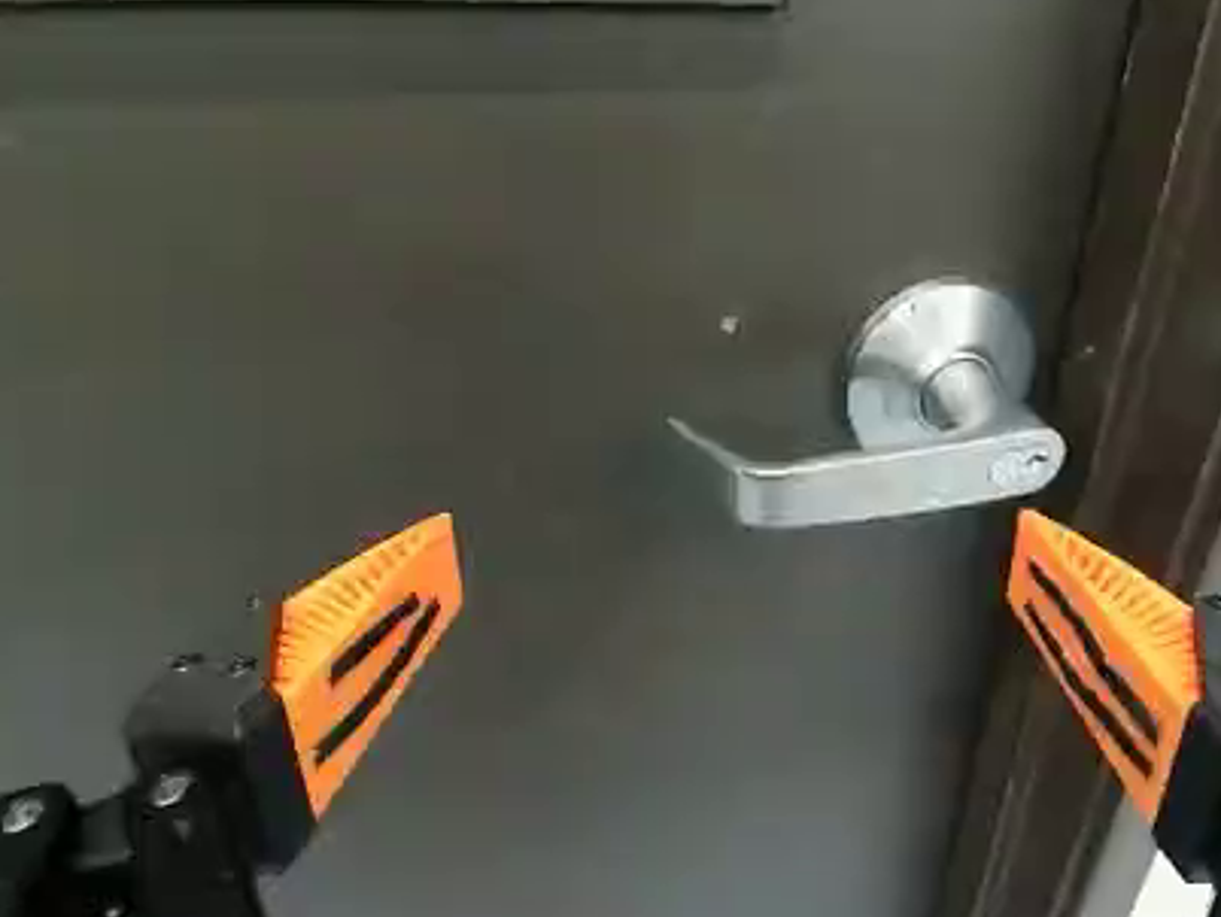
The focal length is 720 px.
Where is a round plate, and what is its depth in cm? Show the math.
Position in the image: (933, 323)
Edges: (847, 396), (1022, 319)
Apparent span = √((1022 − 847)² + (396 − 319)²) = 191 px
Real span ≈ 8.3 cm
Distance from the camera = focal length × real span ÷ apparent span = 720 × 8.3 ÷ 191 = 31.3 cm
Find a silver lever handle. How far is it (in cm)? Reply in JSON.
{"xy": [961, 460], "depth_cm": 25.1}
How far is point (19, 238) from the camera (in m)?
0.23
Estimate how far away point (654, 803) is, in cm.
39.2
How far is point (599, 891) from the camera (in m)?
0.41
